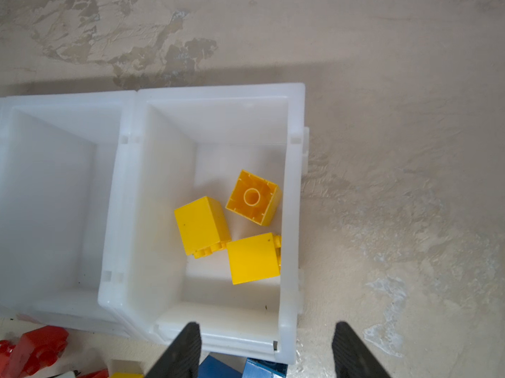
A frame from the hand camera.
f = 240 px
Q1. From the gripper's point of view, is the yellow lego located at 255,196 at most 2 centimetres off center from its aim line?
A. Yes B. No
A1. A. Yes

Q2. In the wrist camera's frame, what's the left/right, up/down and forward/back translation from the yellow brick located at 253,252 to the yellow lego located at 255,196?
A. 0.1 centimetres to the right, 4.2 centimetres down and 0.5 centimetres forward B. 0.1 centimetres to the right, 4.2 centimetres up and 0.5 centimetres forward
A2. B. 0.1 centimetres to the right, 4.2 centimetres up and 0.5 centimetres forward

